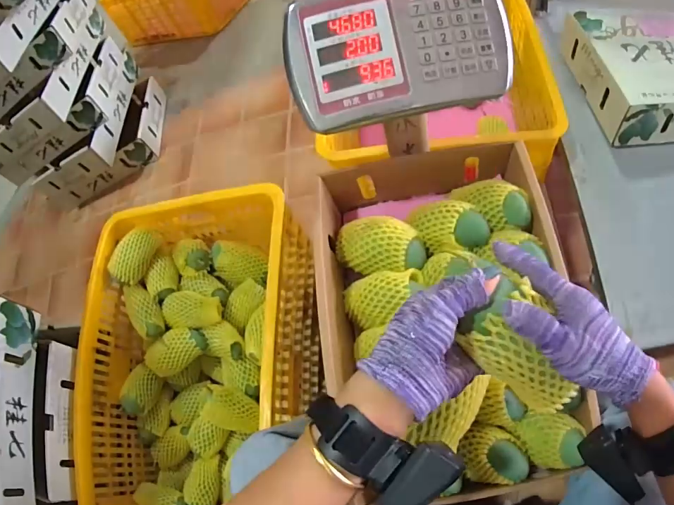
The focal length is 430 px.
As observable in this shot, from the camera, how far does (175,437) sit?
2.541ft

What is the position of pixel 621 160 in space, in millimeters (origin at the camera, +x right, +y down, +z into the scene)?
(496, -185, 647)

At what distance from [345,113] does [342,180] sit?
0.135 metres

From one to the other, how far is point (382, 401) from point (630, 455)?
0.634 feet

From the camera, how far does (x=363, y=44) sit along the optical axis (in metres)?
0.443

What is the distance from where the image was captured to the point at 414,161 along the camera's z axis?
0.574 meters

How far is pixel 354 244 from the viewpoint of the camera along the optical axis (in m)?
0.542

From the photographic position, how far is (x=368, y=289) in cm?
51.1

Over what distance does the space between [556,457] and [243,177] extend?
99.5 cm

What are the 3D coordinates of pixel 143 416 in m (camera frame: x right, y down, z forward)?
(-0.407, 0.301, 0.764)

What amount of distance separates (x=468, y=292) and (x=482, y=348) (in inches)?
1.90

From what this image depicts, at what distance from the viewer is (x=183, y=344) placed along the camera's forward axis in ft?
2.523

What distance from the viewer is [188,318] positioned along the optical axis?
30.77 inches

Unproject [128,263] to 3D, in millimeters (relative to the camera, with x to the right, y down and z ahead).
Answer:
(-404, 8, 763)

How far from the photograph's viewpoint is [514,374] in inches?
11.16

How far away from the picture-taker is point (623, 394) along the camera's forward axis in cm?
22.9
